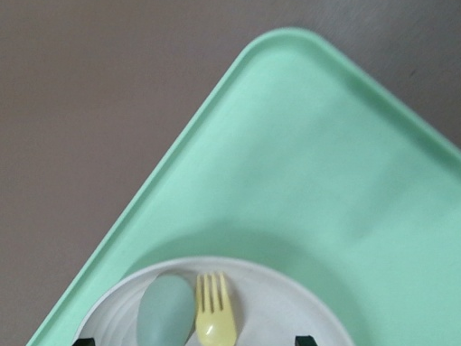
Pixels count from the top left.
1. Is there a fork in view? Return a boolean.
true
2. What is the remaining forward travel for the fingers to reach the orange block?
This photo doesn't show any orange block.
